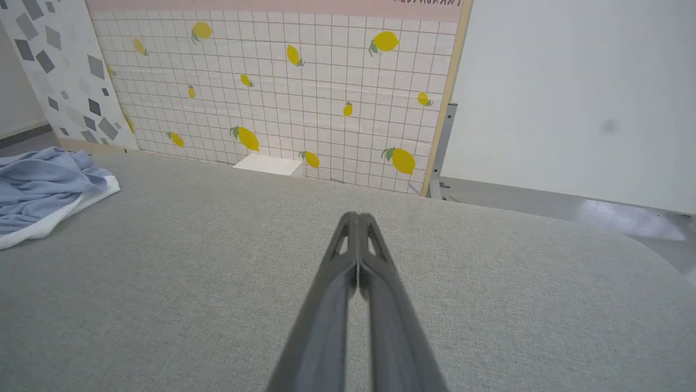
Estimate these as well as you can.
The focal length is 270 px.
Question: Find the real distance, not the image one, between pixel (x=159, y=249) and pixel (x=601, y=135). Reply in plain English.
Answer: Pixel (x=601, y=135) lies at a distance from pixel (x=159, y=249) of about 1291 mm.

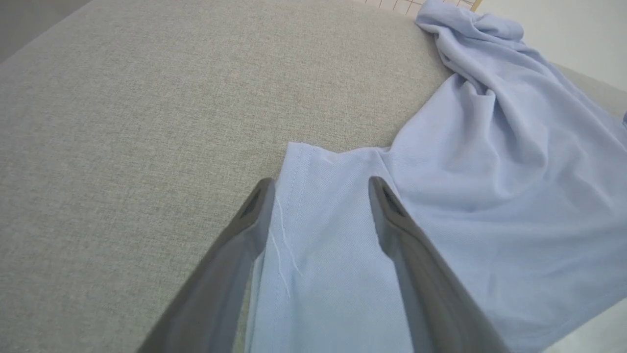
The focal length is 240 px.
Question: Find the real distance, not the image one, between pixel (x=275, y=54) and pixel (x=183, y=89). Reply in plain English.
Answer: Pixel (x=183, y=89) lies at a distance from pixel (x=275, y=54) of about 96 mm.

